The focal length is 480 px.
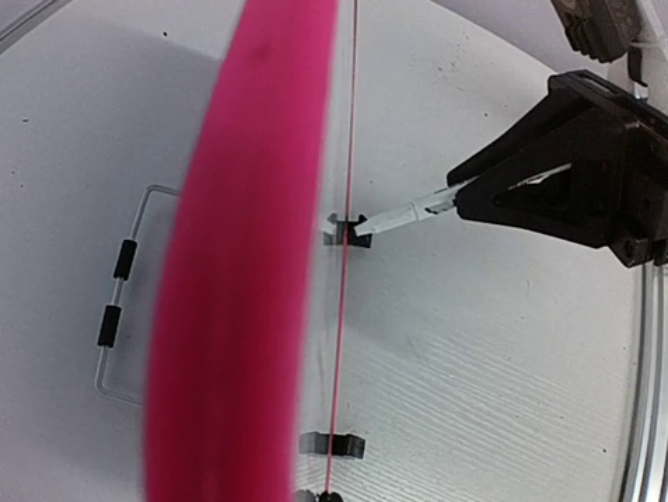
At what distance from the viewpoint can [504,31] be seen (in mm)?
614

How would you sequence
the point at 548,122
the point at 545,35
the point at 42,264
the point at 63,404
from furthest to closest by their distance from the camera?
1. the point at 545,35
2. the point at 42,264
3. the point at 63,404
4. the point at 548,122

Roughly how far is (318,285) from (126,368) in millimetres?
144

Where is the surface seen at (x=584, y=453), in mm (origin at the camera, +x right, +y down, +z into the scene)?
(207, 162, 330)

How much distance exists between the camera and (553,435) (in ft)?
1.086

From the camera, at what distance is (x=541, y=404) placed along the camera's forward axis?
0.341 m

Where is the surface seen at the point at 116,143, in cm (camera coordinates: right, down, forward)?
(-17.6, -8.9, 35.6)

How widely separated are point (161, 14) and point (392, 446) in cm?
46.9

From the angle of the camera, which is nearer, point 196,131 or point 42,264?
point 42,264

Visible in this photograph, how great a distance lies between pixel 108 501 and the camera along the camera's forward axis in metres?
0.235

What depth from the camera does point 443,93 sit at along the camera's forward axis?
48.8cm

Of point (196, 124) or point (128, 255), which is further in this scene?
point (196, 124)

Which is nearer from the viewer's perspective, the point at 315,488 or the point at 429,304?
the point at 315,488

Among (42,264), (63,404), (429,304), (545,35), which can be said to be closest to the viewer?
(63,404)

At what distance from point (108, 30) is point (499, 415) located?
507 millimetres

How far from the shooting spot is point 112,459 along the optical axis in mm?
248

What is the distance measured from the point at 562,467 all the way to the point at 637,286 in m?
0.226

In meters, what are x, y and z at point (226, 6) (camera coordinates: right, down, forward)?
(-0.117, -0.274, 0.476)

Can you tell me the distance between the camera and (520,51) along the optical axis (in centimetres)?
58.9

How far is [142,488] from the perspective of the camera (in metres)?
0.245

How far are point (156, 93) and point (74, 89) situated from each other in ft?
0.255

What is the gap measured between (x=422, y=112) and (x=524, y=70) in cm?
21.7

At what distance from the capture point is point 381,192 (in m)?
0.397
